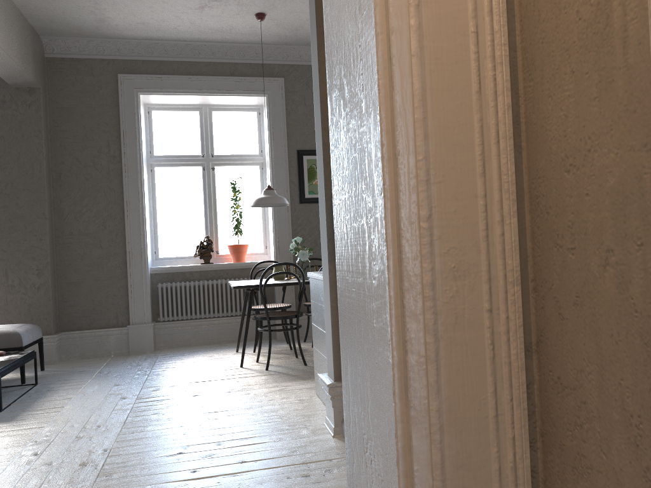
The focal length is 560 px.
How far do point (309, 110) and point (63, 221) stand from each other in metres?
2.90

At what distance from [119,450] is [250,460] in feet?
2.55

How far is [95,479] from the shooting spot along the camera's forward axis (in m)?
2.61

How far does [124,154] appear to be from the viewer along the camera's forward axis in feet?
19.6

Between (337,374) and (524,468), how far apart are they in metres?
2.23

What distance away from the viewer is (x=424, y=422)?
86cm

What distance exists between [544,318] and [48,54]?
6345 mm

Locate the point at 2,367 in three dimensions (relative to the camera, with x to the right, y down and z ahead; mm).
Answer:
(-2453, 874, 3982)

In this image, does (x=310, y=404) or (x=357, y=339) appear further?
(x=310, y=404)

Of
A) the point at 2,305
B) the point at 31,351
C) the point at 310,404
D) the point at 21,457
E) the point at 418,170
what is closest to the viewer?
the point at 418,170

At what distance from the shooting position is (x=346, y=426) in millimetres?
1202

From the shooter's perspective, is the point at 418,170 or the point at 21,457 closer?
the point at 418,170

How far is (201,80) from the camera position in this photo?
6.18 metres

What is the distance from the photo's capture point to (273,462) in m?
2.71

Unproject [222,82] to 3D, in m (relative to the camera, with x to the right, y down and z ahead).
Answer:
(-1.41, -1.78, 6.23)

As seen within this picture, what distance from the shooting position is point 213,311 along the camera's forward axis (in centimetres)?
640

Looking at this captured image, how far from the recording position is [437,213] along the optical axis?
87 centimetres

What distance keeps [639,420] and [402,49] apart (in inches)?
24.2

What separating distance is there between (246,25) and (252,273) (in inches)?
106

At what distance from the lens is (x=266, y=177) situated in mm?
6713

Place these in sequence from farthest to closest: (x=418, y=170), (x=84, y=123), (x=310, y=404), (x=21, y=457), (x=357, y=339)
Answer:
(x=84, y=123), (x=310, y=404), (x=21, y=457), (x=357, y=339), (x=418, y=170)

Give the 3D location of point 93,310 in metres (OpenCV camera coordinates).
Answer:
(-2.69, 0.70, 5.90)

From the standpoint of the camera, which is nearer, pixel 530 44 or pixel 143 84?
pixel 530 44
